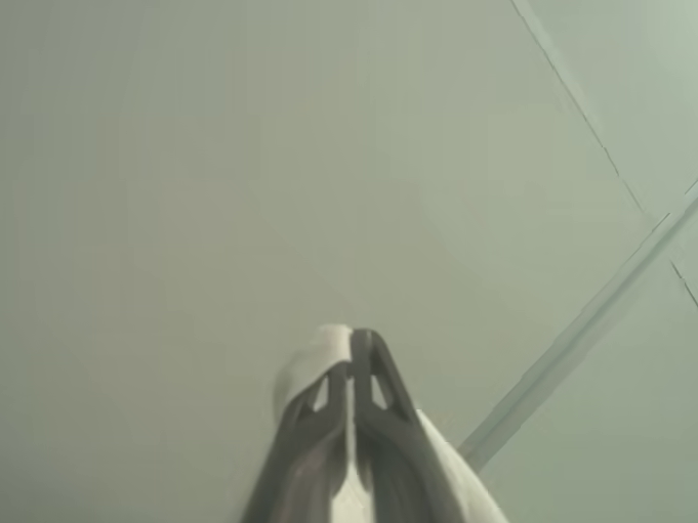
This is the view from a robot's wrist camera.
depth of point (x=50, y=12)	48.6 centimetres
3D dist point (x=371, y=258) to point (x=265, y=70)	25.3 centimetres
point (x=374, y=58) depth value	60.0 centimetres
point (x=101, y=327) distance from viewpoint	55.8 centimetres
point (x=365, y=114)–point (x=374, y=58) distance	6.1 centimetres
point (x=101, y=327) / point (x=50, y=12) distance	31.4 centimetres
camera range to point (x=122, y=4)	50.5 centimetres
depth at point (x=265, y=70)	56.4 centimetres
